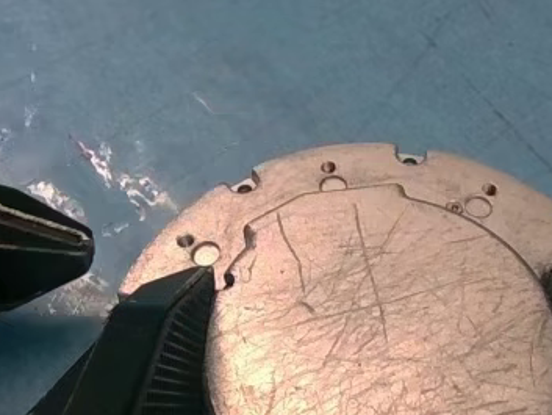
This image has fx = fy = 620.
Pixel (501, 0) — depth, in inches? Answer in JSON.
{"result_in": 9}
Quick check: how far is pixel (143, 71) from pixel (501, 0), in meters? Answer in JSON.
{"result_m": 0.13}
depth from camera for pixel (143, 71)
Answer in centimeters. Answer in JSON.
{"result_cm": 20}
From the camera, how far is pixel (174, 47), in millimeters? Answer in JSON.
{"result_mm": 208}
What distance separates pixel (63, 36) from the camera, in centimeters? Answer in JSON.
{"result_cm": 21}
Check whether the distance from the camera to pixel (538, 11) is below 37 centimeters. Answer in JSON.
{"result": true}
